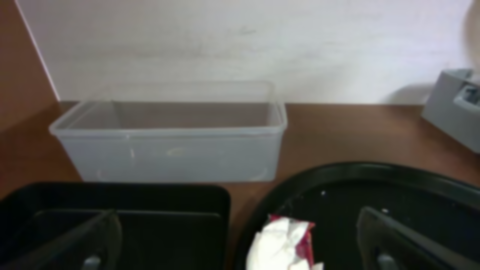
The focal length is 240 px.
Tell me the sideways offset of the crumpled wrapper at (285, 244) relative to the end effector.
right: 0.042m
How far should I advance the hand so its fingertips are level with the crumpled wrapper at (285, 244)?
0.089m
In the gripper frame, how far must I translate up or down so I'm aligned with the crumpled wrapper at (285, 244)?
down: 0.119m
